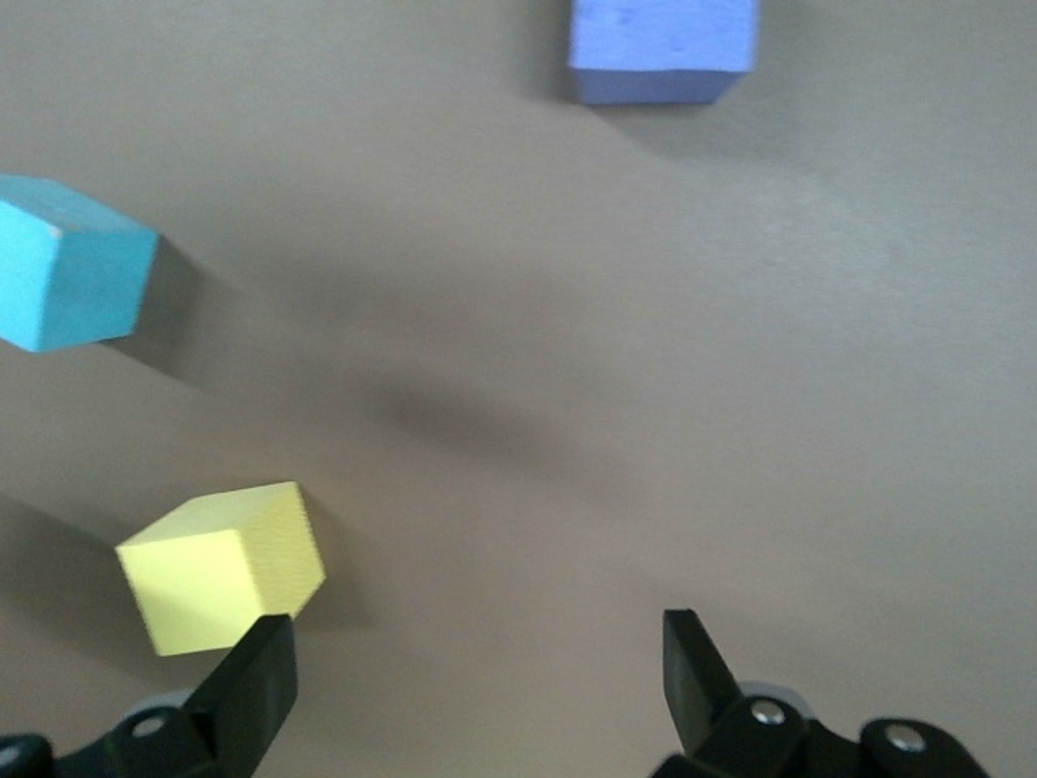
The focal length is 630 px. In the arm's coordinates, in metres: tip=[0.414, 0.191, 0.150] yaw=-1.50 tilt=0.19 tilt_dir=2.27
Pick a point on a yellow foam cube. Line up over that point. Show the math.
Yellow foam cube: at (229, 559)
Going straight down, the gripper lands at: (543, 441)
Error right in the image ~ -0.137 m
Error up in the image ~ -0.040 m
Image right, in the arm's axes = (cos(yaw), sin(yaw)) = (cos(-1.50), sin(-1.50)) = (0.071, -0.997)
Image up, in the arm's axes = (-sin(yaw), cos(yaw)) = (0.997, 0.071)
Move = error right * image right + error up * image up = -0.137 * (0.071, -0.997) + (-0.040) * (0.997, 0.071) = (-0.050, 0.134) m
Target = tip + move = (0.414, 0.191) + (-0.050, 0.134) = (0.364, 0.325) m
Length of the move = sqrt((-0.050)**2 + 0.134**2) = 0.143 m
Lined up already (within 0.02 m)? 0.143 >= 0.02, so no
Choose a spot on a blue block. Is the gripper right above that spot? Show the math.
Blue block: at (76, 258)
Going straight down, the gripper lands at: (543, 441)
Error right in the image ~ -0.202 m
Error up in the image ~ 0.095 m
Image right, in the arm's axes = (cos(yaw), sin(yaw)) = (cos(-1.50), sin(-1.50)) = (0.071, -0.997)
Image up, in the arm's axes = (-sin(yaw), cos(yaw)) = (0.997, 0.071)
Move = error right * image right + error up * image up = -0.202 * (0.071, -0.997) + 0.095 * (0.997, 0.071) = (0.080, 0.208) m
Target = tip + move = (0.414, 0.191) + (0.080, 0.208) = (0.494, 0.399) m
Length of the move = sqrt(0.080**2 + 0.208**2) = 0.223 m
Lined up (within 0.02 m)? 0.223 >= 0.02, so no
